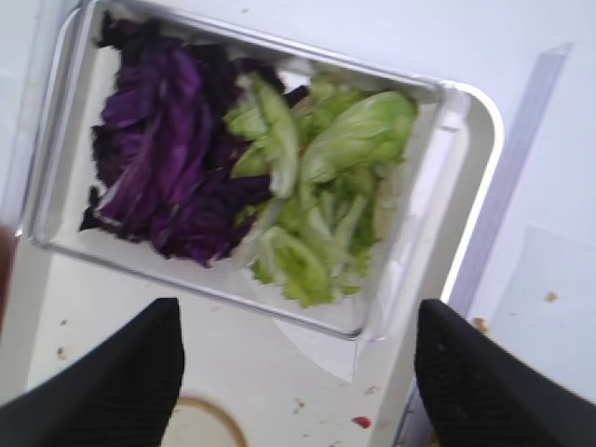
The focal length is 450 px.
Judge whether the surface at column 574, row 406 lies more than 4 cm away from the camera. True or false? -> true
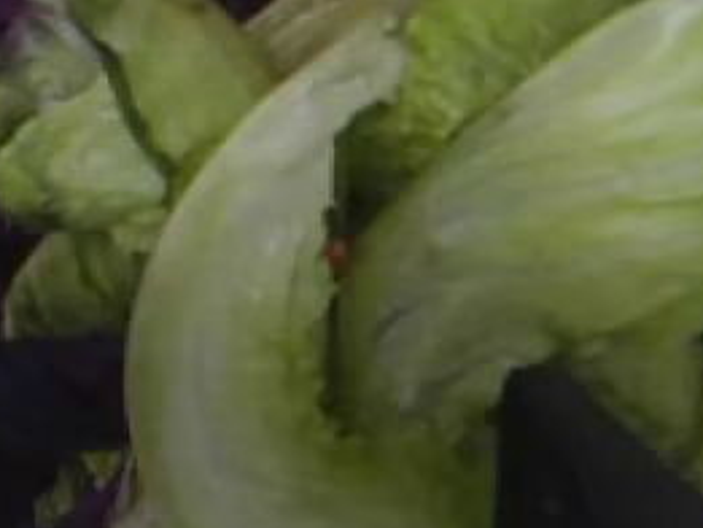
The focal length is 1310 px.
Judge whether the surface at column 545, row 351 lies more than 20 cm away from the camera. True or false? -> false
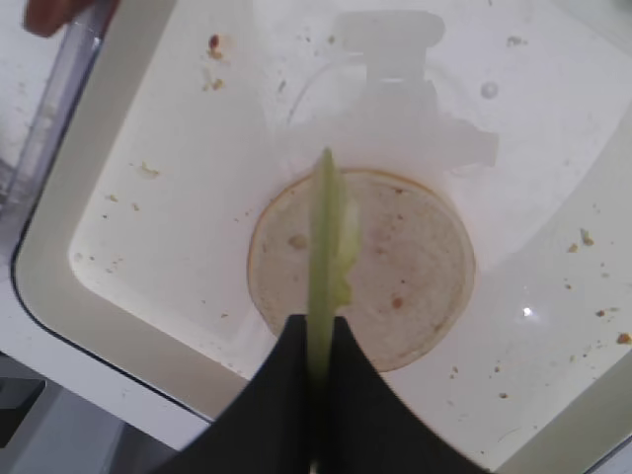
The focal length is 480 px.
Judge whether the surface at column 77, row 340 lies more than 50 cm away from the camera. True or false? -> false
